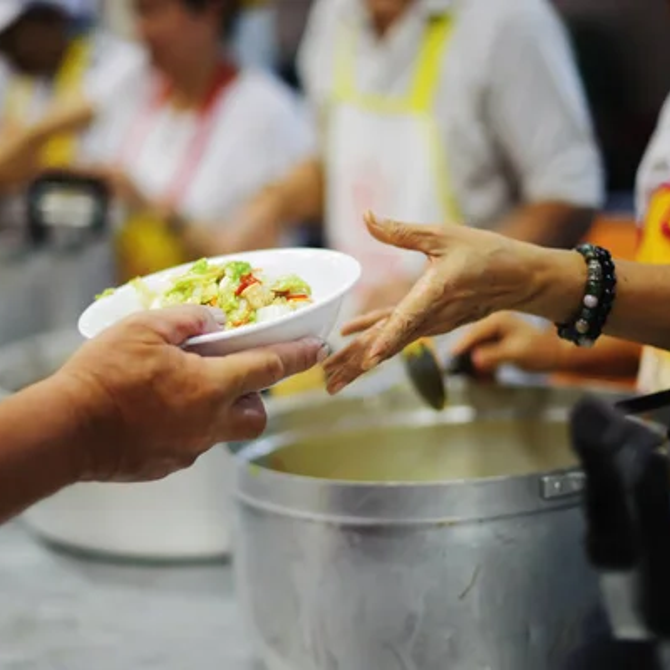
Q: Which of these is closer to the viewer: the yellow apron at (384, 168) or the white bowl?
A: white bowl
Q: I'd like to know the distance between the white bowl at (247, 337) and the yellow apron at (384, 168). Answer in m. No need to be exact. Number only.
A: 0.8
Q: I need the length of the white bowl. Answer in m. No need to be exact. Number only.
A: 0.2
